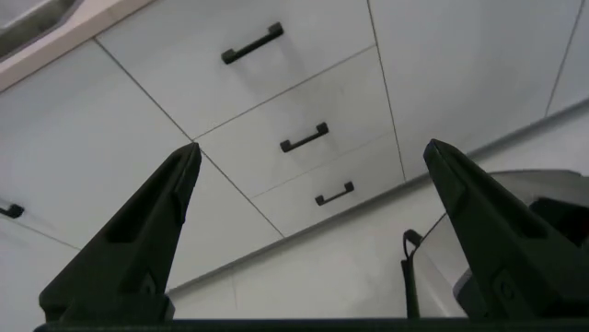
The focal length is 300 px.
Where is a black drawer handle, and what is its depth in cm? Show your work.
Location: (230, 55)
Opposite edges: (223, 60), (282, 26)
Size in the image = √((282 − 223)² + (60 − 26)²) = 68 px
Real size ≈ 10.3 cm
Depth = focal length × real size ÷ size in the image = 300 × 10.3 ÷ 68 = 45.4 cm
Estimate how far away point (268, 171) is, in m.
0.656
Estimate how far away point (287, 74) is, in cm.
51.7
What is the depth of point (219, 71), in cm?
48.5
